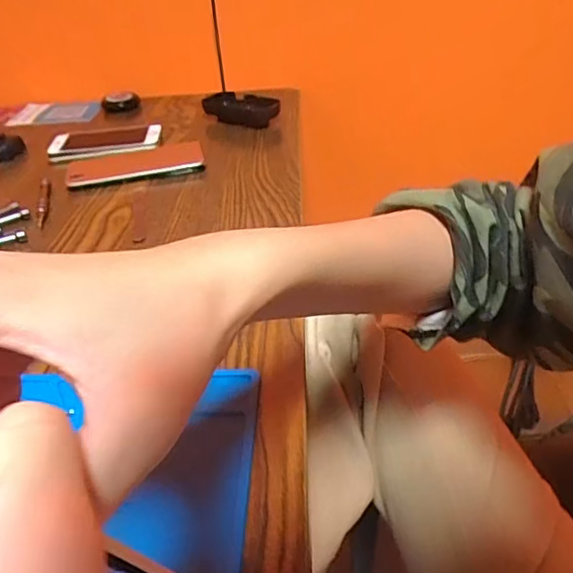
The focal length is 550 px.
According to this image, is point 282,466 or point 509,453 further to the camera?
point 509,453

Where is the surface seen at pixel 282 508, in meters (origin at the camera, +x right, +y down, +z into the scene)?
(-0.002, 0.110, 0.272)

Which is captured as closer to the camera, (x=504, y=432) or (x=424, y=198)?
(x=424, y=198)

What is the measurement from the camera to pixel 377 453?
459 millimetres

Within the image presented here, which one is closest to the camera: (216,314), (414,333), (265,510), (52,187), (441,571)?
(216,314)

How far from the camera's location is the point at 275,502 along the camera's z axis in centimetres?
27.5

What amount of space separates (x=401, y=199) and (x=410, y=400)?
203 mm

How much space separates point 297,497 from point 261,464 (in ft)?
0.099

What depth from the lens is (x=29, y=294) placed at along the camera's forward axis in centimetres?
14.0

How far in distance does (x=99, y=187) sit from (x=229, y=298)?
48.5 centimetres

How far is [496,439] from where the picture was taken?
1.525 feet

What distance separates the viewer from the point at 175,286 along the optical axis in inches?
6.65

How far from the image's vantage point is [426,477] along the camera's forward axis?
452 mm

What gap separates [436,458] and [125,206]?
37.2 centimetres

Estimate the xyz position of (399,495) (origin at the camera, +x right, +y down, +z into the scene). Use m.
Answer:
(0.093, 0.172, 0.455)

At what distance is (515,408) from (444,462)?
0.278m

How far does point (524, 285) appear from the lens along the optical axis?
0.313m

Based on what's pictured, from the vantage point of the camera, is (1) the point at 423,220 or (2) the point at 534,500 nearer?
(1) the point at 423,220

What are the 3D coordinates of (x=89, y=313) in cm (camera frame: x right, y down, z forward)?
(-5.2, 0.7, 14.7)

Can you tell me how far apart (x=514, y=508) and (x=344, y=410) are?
15.6 cm

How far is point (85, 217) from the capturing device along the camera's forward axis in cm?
53.4

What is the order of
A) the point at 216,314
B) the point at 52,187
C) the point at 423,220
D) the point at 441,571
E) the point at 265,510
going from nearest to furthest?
the point at 216,314, the point at 265,510, the point at 423,220, the point at 441,571, the point at 52,187

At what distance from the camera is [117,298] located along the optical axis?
15.5cm
